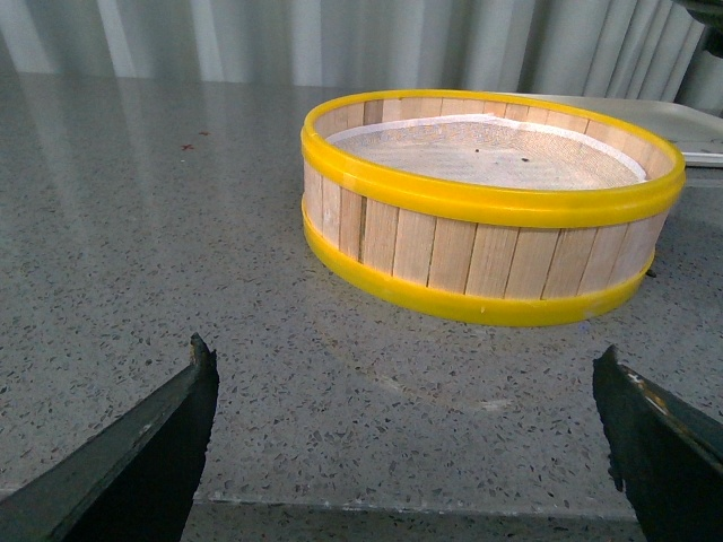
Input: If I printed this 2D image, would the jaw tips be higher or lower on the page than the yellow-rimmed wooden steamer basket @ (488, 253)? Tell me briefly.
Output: The jaw tips are lower in the 2D image.
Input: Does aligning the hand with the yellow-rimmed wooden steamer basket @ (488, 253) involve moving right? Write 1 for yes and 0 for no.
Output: 1
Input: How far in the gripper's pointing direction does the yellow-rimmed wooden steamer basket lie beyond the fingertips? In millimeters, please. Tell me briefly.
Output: About 97 mm along the axis.
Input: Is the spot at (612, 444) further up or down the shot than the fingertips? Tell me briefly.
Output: In the shot, the spot at (612, 444) appears further down.
